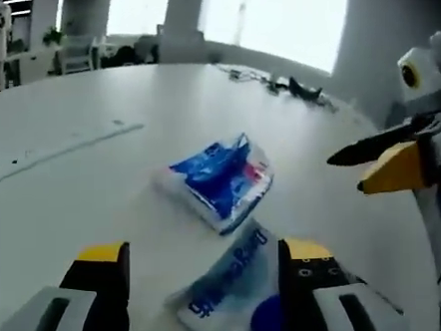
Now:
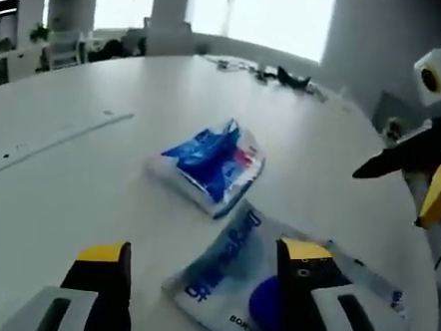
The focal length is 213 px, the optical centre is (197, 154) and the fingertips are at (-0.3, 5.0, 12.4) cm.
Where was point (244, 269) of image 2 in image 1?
[248, 288]
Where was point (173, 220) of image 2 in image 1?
[178, 236]
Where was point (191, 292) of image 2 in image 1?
[194, 308]
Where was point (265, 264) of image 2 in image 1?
[269, 282]
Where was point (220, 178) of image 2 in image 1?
[228, 194]
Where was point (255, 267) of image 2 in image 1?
[259, 286]
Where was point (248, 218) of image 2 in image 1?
[255, 237]
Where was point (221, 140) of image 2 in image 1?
[231, 155]
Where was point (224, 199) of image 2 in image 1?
[232, 216]
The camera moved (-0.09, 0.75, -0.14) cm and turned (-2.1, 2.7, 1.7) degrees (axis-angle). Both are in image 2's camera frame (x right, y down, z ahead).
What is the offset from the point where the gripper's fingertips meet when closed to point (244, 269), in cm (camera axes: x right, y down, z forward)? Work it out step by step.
Match in image 1: (248, 288)
Lens distortion: too large to triangulate
Depth by eye ≈ 13.9 cm
Right of the camera ≈ 3.5 cm
Down from the camera ≈ 8.6 cm
Offset = (right, down, depth) - fingertips = (3.5, 8.6, 13.9) - (-0.3, 5.0, 12.4) = (3.8, 3.6, 1.5) cm
Is that point where the fingertips would close? no
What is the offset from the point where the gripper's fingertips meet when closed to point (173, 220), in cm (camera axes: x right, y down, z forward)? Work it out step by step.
Match in image 1: (178, 236)
Lens distortion: small
Without the rotation = (178, 236) rotated by (2.1, -2.7, -1.7) degrees = (170, 228)
Shift in y = 228 - 220 = 8 px, too small to triangulate
Depth by eye ≈ 18.4 cm
Right of the camera ≈ -2.2 cm
Down from the camera ≈ 6.0 cm
Offset = (right, down, depth) - fingertips = (-2.2, 6.0, 18.4) - (-0.3, 5.0, 12.4) = (-1.9, 1.0, 6.0) cm
Is that point where the fingertips would close? no
